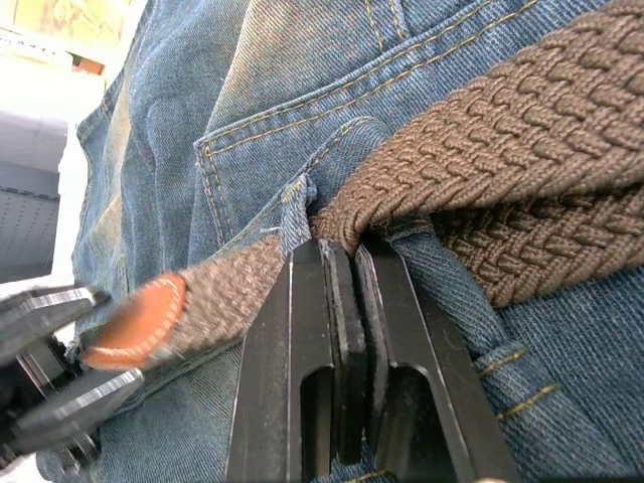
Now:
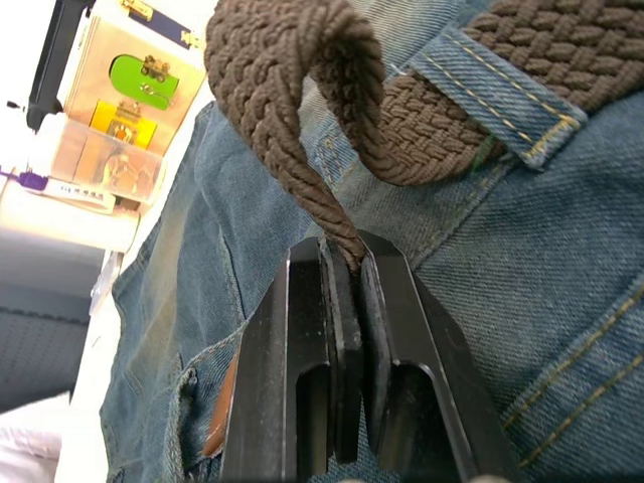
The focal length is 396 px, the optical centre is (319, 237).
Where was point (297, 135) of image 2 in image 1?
moved
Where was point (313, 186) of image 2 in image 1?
moved
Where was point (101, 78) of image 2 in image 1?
out of view
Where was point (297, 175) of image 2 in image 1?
moved
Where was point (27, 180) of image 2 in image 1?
out of view
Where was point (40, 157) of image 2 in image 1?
out of view
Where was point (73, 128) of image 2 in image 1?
out of view
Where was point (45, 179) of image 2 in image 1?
out of view
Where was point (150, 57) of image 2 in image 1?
out of view
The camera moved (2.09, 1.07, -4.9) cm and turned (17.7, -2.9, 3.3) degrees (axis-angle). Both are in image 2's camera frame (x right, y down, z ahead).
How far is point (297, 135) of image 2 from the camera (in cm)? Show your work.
In image 1: it moved, so can't triangulate
Depth ≈ 6.9 cm
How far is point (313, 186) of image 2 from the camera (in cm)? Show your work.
In image 1: it moved, so can't triangulate
Depth ≈ 7.3 cm
